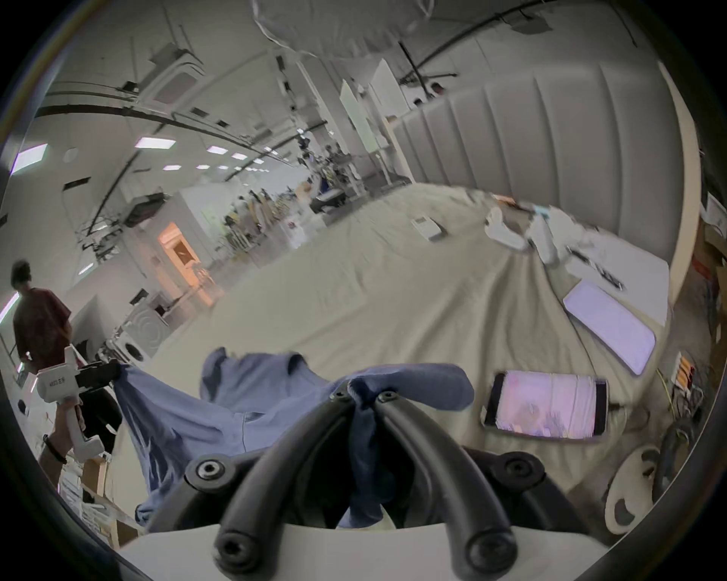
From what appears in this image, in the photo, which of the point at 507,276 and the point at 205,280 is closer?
the point at 507,276

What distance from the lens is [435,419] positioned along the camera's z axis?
202 millimetres

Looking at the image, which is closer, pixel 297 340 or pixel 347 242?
pixel 297 340

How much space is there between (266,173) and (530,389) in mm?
7994

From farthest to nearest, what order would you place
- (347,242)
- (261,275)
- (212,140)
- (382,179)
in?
1. (212,140)
2. (382,179)
3. (261,275)
4. (347,242)

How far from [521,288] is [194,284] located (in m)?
8.286

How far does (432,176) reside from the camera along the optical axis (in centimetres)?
81.1

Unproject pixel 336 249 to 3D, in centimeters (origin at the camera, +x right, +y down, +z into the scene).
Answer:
(-9.4, -14.1, 72.7)

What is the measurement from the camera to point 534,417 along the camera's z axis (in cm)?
14.9

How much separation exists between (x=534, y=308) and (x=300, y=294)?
0.541 m

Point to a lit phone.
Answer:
(546, 403)

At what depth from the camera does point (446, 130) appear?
0.547 metres

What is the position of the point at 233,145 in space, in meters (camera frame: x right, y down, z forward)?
(-4.429, -4.921, 5.309)

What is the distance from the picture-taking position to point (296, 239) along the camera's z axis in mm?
3431

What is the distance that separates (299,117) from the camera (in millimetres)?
5539

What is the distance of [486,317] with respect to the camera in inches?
10.84

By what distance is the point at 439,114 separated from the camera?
1.694ft

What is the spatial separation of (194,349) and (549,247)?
1102 mm
